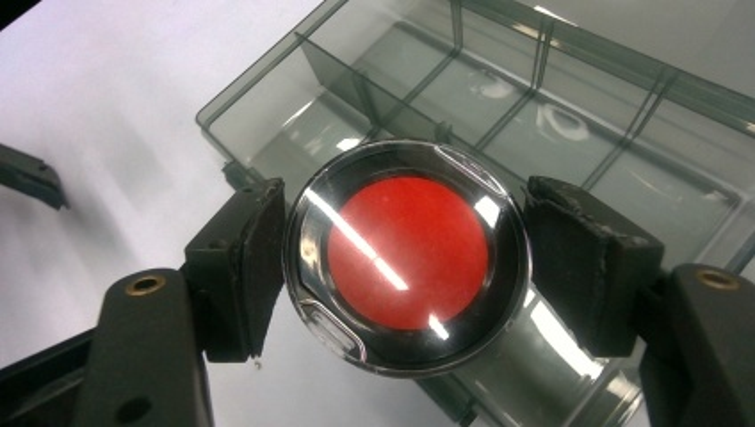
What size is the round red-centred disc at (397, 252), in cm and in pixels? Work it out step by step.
Physical size ≈ 3.4 cm
Edge pixels: (328, 252), (487, 252)
Size in pixels = 487 − 328 = 159 px
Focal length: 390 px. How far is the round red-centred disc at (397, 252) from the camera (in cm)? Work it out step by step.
Depth = focal length × physical size ÷ size in pixels = 390 × 3.4 ÷ 159 = 8.3 cm
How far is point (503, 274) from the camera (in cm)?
8.2
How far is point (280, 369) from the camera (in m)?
0.165
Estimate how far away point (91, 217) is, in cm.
22.9
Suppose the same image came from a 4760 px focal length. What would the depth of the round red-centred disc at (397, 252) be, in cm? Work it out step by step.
Depth = focal length × physical size ÷ size in pixels = 4760 × 3.4 ÷ 159 = 101.8 cm
